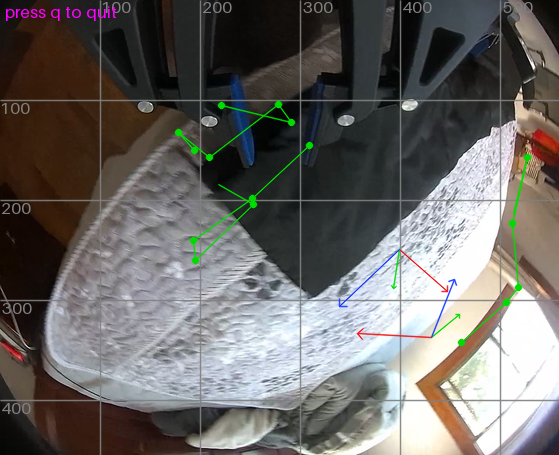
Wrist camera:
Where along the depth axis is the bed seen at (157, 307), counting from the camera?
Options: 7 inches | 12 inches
7 inches
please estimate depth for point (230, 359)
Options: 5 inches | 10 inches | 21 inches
10 inches
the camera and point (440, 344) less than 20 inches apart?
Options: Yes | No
No
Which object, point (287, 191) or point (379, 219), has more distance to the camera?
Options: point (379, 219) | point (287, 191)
point (379, 219)
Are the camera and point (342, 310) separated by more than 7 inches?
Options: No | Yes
Yes
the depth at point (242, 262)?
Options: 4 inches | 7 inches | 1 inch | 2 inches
7 inches
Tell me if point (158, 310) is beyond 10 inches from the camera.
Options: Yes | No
No
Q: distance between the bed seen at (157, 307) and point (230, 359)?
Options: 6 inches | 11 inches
6 inches
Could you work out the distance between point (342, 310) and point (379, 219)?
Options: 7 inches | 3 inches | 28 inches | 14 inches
7 inches
